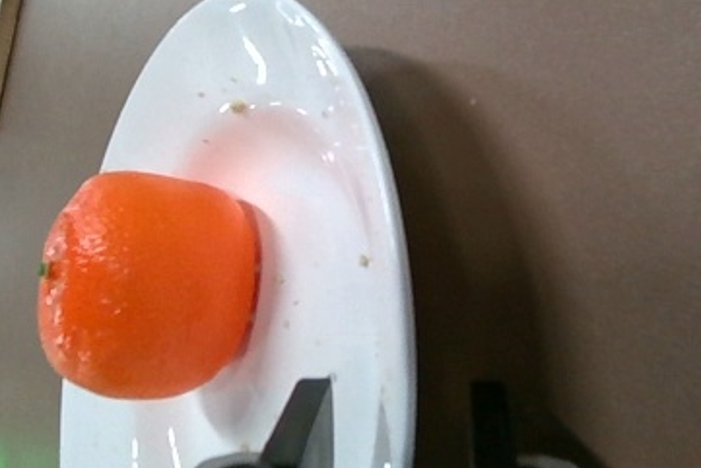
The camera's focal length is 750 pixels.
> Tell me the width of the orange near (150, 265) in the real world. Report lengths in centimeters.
Approximately 6.4 centimeters
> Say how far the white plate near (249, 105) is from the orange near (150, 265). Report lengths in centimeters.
Approximately 5.8 centimeters
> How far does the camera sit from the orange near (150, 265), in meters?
Approximately 0.223 meters
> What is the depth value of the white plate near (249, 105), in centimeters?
Approximately 24.4 centimeters
